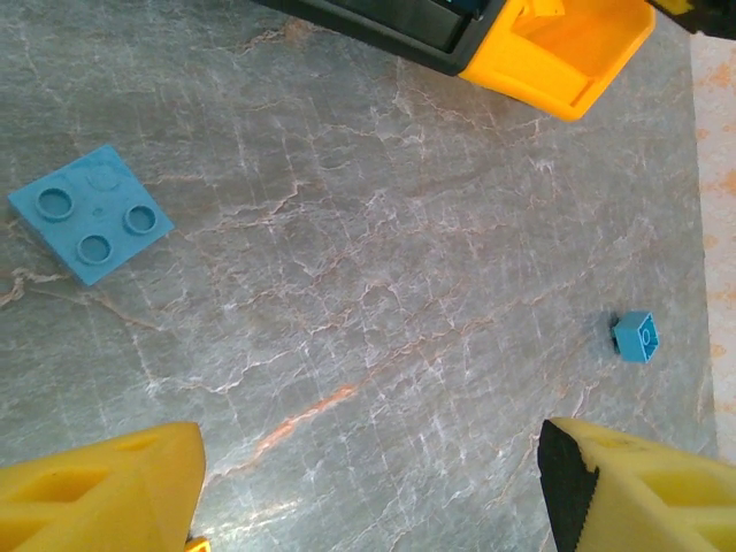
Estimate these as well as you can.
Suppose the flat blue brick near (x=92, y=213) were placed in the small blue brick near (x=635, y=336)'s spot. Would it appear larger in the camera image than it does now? No
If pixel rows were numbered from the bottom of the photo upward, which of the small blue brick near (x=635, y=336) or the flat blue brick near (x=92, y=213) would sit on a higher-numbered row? The flat blue brick
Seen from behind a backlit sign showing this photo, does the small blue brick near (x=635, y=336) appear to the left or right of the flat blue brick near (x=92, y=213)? Left
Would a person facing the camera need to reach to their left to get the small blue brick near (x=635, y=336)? Yes
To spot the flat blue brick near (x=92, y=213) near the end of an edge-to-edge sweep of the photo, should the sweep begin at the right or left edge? Right
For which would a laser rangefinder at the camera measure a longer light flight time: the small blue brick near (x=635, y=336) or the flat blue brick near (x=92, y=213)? The small blue brick
